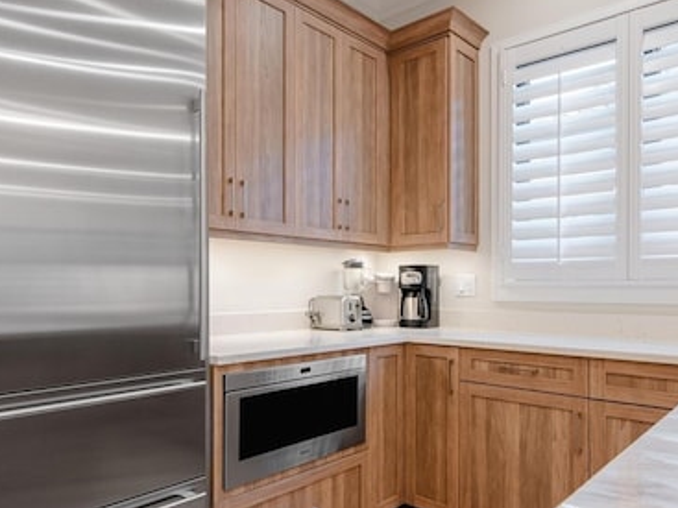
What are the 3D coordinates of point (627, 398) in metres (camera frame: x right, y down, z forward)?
(1.10, 0.56, 2.12)

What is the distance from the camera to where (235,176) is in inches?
90.0

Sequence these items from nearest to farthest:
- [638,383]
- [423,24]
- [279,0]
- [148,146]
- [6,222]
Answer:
1. [6,222]
2. [148,146]
3. [638,383]
4. [279,0]
5. [423,24]

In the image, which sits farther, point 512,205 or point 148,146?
point 512,205

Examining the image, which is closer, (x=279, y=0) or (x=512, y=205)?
(x=279, y=0)

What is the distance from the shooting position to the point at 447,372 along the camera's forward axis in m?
2.59

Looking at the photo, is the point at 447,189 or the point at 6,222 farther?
the point at 447,189

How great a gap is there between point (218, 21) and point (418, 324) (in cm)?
185

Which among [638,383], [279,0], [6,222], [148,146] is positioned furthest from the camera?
[279,0]

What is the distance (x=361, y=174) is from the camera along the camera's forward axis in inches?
117

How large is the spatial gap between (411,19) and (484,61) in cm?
66

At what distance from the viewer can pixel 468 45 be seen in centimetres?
311

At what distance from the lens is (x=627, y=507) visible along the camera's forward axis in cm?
59

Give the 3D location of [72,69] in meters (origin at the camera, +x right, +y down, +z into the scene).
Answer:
(-0.75, -0.51, 1.51)

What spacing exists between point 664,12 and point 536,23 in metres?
0.60

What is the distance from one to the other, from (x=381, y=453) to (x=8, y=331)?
5.86 ft

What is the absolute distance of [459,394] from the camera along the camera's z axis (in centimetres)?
255

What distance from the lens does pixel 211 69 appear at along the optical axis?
2.20 metres

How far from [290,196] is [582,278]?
1505 mm

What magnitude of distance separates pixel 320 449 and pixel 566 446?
3.33ft

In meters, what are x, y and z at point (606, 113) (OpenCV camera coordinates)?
(1.30, -0.68, 2.75)

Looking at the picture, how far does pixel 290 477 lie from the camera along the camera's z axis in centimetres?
212

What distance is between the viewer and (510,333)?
2.89m
